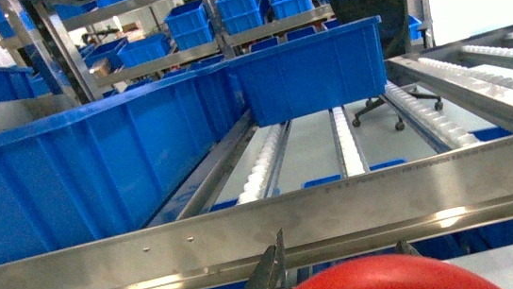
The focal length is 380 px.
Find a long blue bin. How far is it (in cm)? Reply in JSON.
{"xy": [139, 139], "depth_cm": 51.8}
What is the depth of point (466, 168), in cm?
39.5
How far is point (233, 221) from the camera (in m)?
0.421
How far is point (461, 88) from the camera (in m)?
0.663
